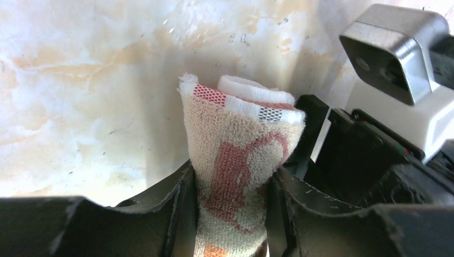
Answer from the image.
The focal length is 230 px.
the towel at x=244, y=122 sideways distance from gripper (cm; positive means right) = 0.6
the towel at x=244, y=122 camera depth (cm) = 9.3
